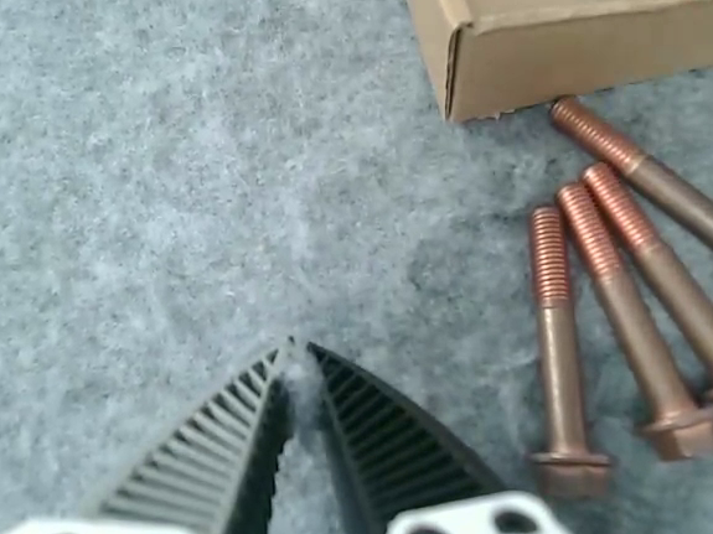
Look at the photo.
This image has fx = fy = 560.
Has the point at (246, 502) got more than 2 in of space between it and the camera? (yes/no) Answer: Yes
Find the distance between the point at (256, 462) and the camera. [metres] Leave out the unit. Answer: 0.095
